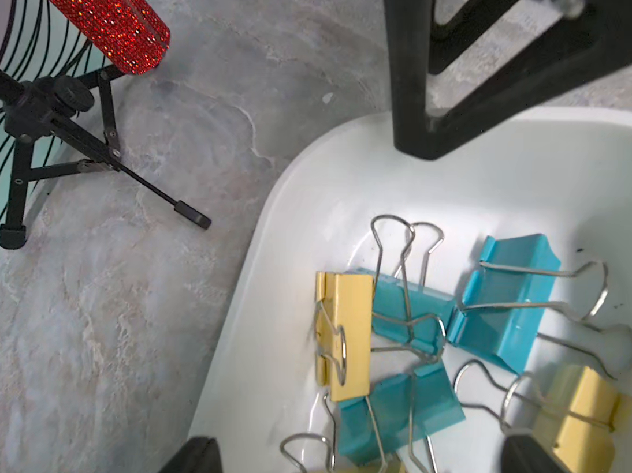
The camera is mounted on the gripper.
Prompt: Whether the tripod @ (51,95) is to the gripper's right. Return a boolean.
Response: False

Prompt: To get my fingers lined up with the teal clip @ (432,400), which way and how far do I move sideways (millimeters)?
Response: Right by 31mm.

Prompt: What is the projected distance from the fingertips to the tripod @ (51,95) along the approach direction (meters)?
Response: 0.19m.

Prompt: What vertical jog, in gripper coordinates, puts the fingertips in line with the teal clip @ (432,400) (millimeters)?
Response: Down by 42mm.

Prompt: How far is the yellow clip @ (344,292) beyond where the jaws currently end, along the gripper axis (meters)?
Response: 0.08m.

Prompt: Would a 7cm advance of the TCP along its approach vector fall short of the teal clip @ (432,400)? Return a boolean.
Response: False

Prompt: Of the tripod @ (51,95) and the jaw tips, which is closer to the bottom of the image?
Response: The jaw tips.

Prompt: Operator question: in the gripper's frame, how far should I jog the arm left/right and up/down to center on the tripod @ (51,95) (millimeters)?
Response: Left by 194mm, then up by 52mm.

